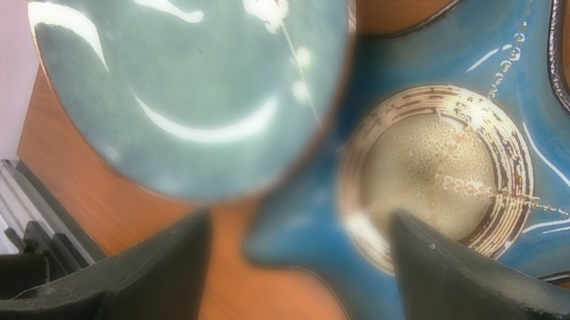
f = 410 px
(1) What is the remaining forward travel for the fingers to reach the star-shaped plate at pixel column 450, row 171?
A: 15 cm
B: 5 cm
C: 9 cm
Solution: B
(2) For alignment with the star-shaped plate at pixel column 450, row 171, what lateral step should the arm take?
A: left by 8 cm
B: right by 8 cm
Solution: B
